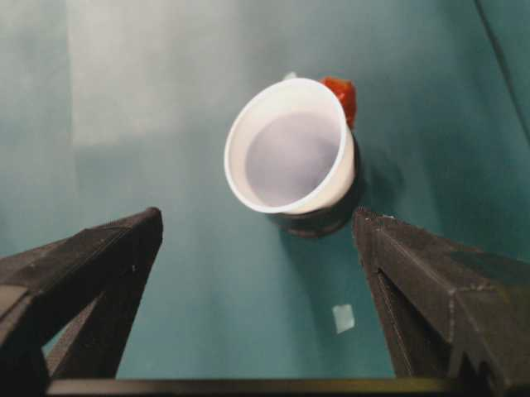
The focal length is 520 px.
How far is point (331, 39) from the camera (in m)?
0.417
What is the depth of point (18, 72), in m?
0.467
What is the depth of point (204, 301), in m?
0.370
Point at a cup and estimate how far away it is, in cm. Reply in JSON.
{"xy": [291, 169], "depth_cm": 35.8}
